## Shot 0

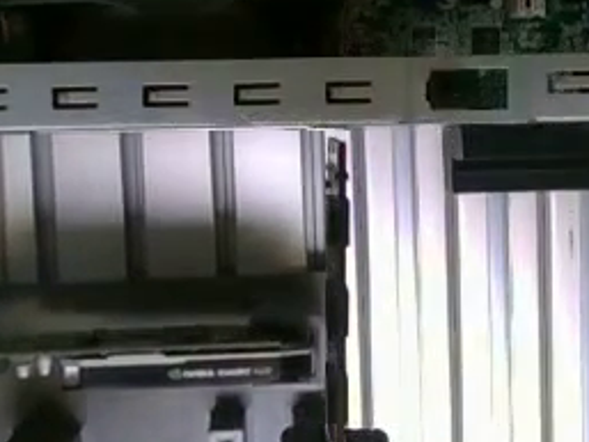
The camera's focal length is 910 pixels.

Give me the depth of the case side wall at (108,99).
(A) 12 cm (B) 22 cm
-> B
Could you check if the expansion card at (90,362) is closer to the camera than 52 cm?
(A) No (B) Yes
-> B
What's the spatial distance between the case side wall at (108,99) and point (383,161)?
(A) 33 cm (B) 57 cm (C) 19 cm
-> C
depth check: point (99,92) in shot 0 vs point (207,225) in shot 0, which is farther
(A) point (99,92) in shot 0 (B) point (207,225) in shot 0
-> B
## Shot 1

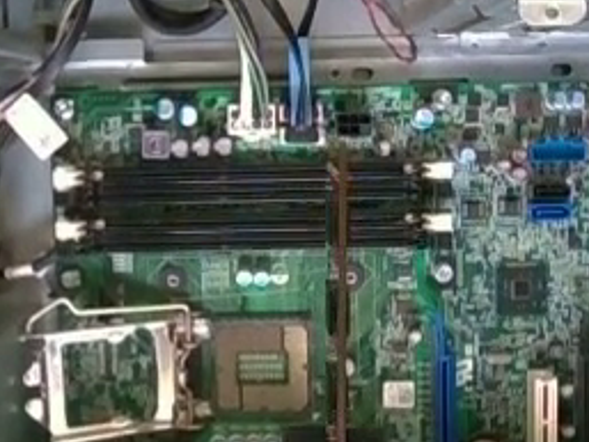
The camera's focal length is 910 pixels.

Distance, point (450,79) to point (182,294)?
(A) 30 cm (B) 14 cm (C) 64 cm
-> B
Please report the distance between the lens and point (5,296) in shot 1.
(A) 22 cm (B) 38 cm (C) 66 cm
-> B
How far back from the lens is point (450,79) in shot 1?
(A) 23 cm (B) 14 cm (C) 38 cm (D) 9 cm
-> C
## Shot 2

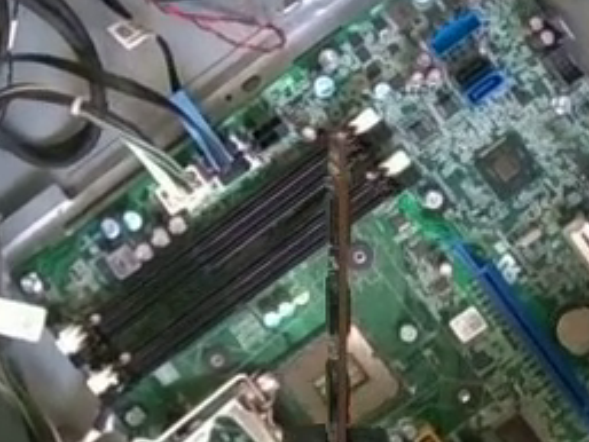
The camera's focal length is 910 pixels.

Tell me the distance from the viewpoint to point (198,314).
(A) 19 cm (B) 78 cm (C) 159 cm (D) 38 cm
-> D
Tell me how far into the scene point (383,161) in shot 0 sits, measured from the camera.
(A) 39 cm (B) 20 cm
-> A
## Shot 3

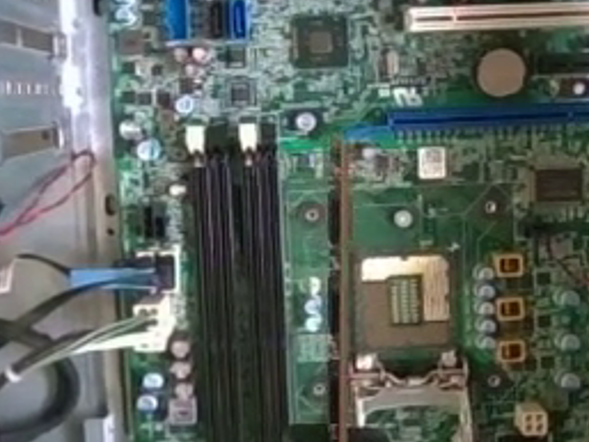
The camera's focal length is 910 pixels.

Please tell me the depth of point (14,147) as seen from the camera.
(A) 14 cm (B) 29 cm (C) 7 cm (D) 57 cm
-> B
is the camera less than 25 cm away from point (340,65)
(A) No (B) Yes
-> A
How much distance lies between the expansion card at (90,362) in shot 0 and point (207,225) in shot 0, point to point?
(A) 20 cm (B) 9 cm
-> B
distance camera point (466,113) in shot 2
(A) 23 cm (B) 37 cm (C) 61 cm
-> B
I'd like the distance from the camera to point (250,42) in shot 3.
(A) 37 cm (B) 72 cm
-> A
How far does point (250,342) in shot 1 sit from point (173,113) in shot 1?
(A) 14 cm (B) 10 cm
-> B
